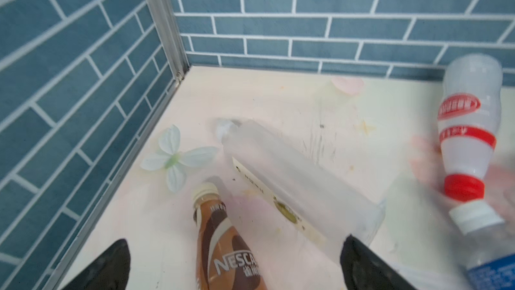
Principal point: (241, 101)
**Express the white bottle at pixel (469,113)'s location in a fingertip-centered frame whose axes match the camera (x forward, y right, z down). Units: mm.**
173, 290, -57

